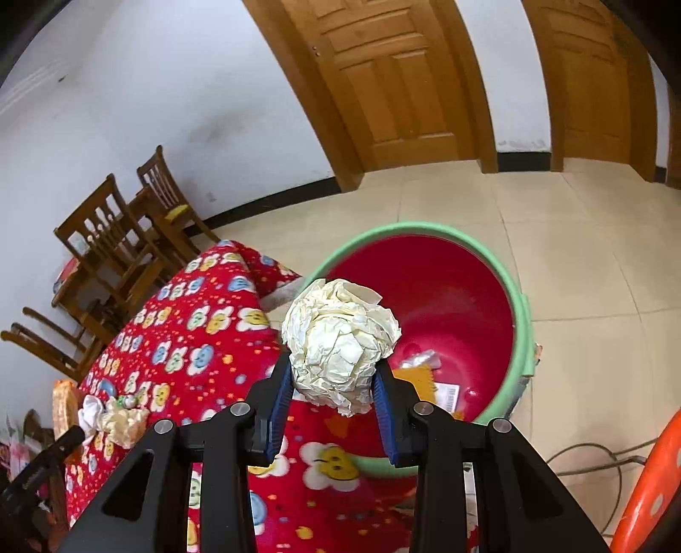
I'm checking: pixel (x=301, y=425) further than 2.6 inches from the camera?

Yes

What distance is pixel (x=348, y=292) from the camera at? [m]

Depth: 0.124 meters.

